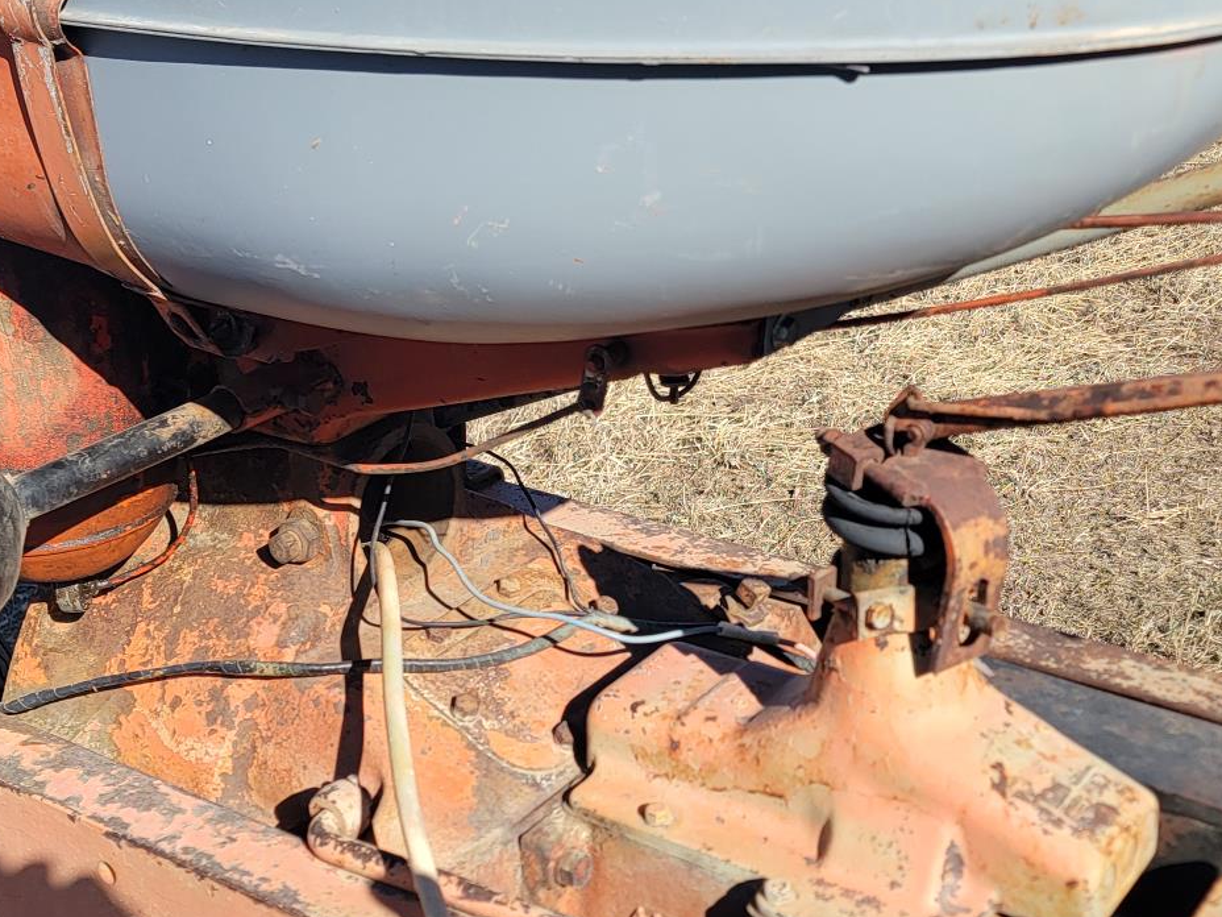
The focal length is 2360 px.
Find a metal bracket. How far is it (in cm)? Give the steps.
Position in the image: (947, 514)
Endpoints: (886, 430), (992, 635)
Apparent size = sqrt((992 - 886)^2 + (635 - 430)^2) = 231 px
True size ≈ 12.6 cm
Distance from the camera = focal length * true size / apparent size = 2360 * 12.6 / 231 = 128.7 cm
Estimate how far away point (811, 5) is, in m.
1.10
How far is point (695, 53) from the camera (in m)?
1.11
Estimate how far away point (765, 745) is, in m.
1.39
